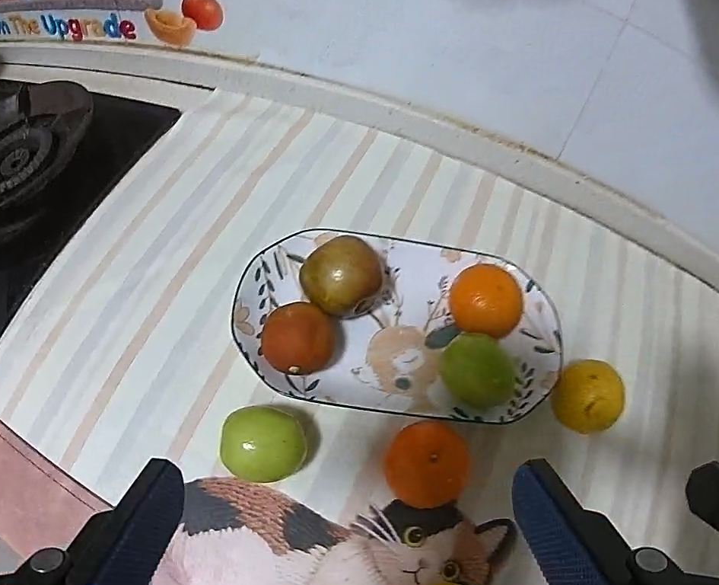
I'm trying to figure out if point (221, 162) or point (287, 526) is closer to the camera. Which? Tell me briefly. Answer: I'd say point (287, 526).
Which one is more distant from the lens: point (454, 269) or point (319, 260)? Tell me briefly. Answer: Probably point (454, 269).
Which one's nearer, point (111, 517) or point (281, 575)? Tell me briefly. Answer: point (111, 517)
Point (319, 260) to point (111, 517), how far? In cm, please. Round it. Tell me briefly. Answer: The distance is about 29cm.
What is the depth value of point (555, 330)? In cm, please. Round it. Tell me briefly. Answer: It's roughly 38cm from the lens.
